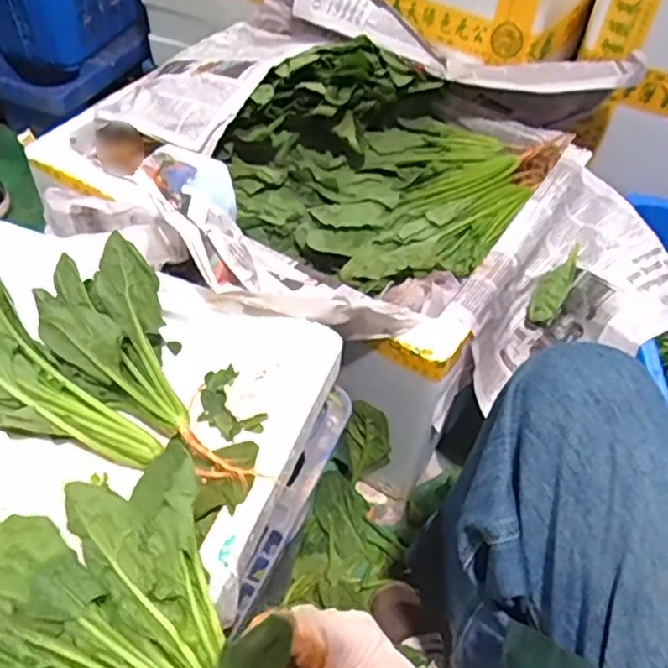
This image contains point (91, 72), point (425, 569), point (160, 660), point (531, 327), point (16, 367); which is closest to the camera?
point (160, 660)

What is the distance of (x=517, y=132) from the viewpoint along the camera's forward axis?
0.923 meters

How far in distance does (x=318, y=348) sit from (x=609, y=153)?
2.475 feet

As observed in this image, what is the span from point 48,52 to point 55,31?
4.9 centimetres

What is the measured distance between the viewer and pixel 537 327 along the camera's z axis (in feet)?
2.575

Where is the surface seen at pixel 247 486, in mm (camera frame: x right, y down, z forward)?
(-64, 113, 483)

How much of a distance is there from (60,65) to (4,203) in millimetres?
305

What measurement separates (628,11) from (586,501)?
0.767 meters

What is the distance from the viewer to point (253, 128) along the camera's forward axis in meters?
0.803

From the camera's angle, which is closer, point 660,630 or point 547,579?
point 660,630

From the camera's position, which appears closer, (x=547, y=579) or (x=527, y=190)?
(x=547, y=579)

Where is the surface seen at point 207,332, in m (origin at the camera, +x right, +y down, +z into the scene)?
(-0.116, -0.001, 0.602)

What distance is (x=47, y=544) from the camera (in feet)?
1.315

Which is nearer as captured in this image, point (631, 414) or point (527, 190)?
point (631, 414)

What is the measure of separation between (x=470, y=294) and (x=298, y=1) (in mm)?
517

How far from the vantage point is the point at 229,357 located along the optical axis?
585mm

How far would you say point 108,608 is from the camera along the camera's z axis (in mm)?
386

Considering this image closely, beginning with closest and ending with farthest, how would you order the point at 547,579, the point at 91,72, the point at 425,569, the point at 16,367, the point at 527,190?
the point at 547,579, the point at 16,367, the point at 425,569, the point at 527,190, the point at 91,72

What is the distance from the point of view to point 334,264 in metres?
0.832

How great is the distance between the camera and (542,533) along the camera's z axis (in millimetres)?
454

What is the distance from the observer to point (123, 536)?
399mm

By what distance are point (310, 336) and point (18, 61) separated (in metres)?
1.078

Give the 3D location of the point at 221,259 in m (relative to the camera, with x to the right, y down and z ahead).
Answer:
(-0.097, -0.064, 0.564)
